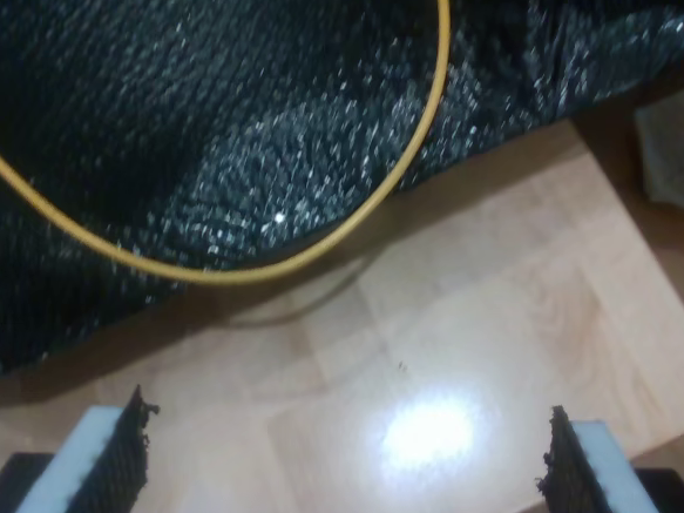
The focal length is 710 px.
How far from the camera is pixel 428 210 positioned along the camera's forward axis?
1.426 feet

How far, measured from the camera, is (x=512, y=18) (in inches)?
15.93

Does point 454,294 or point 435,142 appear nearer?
point 435,142

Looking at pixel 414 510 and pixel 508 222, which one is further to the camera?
pixel 508 222

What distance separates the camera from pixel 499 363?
40.5cm

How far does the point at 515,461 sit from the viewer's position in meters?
0.388

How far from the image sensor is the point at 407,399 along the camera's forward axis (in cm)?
40.2

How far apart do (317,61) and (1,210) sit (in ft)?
0.627

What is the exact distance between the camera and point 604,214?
429 mm

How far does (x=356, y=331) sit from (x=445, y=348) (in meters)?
0.052

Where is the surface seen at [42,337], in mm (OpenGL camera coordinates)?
(-157, -42, -380)

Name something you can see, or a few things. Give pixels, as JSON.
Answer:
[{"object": "cable", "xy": [320, 249]}]

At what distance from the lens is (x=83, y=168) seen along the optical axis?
398 millimetres

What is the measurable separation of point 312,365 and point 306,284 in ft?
0.158

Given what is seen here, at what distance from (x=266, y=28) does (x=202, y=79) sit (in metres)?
0.047

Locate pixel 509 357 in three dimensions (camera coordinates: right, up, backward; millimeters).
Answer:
(95, -57, -406)

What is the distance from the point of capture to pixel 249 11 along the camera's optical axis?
404 millimetres
